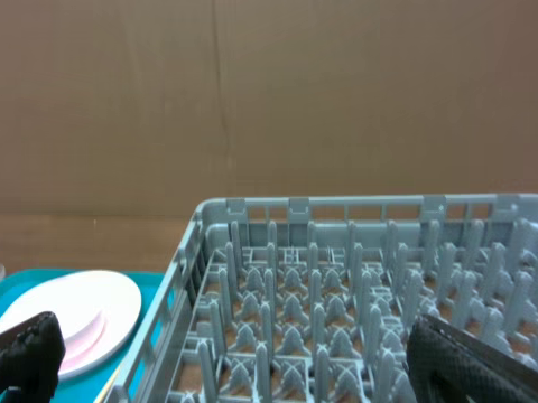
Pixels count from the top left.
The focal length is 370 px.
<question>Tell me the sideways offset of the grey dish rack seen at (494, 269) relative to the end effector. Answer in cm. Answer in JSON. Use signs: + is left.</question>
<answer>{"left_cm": -30}</answer>
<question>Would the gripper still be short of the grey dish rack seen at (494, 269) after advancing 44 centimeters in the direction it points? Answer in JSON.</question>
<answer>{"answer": false}</answer>
